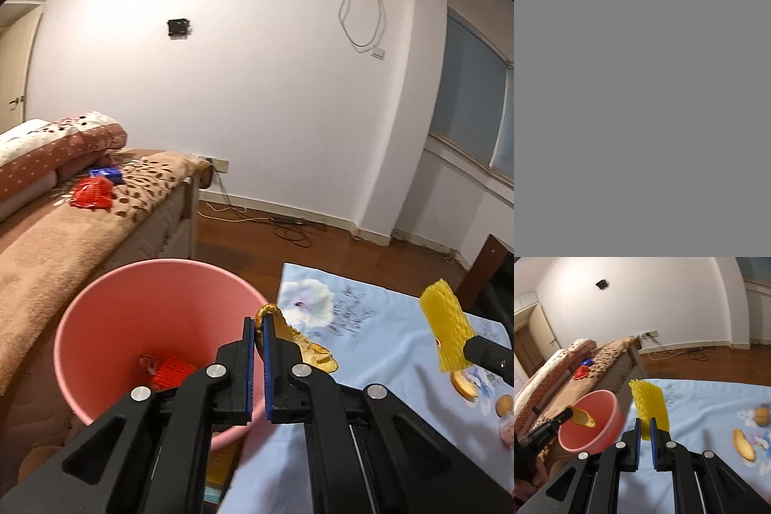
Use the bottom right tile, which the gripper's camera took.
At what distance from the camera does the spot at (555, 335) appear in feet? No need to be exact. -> 7 feet
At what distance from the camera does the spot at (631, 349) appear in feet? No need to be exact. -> 3 feet
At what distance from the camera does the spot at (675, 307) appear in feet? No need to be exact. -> 4 feet
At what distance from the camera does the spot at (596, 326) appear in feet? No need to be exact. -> 6 feet
